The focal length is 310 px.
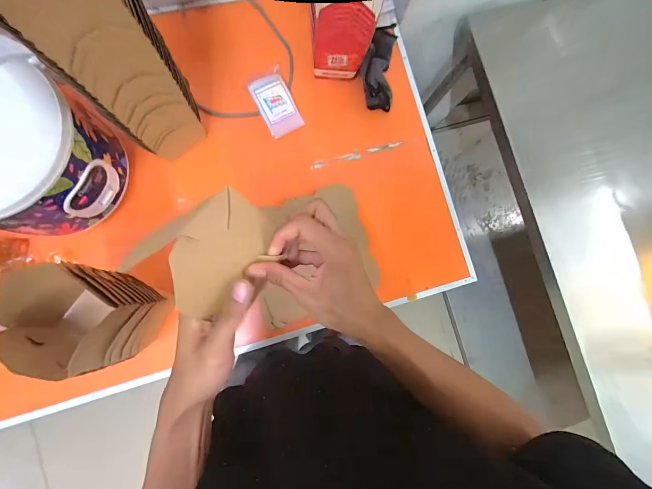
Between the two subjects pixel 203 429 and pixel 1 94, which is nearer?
pixel 203 429

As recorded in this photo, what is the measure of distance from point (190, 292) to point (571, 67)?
44.72 inches

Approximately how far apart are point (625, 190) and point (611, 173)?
0.051 metres

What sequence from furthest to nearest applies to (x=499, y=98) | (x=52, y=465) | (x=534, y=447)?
(x=52, y=465), (x=499, y=98), (x=534, y=447)

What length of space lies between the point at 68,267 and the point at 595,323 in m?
1.088

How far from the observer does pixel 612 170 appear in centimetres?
76.3

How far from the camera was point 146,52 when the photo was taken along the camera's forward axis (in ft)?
1.419

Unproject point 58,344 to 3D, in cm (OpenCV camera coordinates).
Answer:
(-37.9, 14.2, 44.1)

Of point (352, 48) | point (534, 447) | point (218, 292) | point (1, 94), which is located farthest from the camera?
point (352, 48)

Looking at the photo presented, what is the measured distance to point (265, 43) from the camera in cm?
68.7

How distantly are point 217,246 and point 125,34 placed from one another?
0.335m

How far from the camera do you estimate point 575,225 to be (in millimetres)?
858

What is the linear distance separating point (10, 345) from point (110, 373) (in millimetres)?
969

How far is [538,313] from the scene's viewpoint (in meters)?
1.371

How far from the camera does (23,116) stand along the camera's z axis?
1.512ft

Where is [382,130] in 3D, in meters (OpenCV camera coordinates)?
(0.127, -0.256, 0.703)

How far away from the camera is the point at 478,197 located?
4.589 ft

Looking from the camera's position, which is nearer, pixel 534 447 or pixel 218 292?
pixel 218 292

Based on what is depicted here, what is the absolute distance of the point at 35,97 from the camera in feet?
1.527

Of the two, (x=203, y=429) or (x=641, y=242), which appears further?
(x=641, y=242)

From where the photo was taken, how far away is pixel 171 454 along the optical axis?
294 mm

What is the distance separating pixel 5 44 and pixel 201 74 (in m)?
0.318

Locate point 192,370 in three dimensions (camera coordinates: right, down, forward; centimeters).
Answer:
(-11.9, 11.2, 27.7)
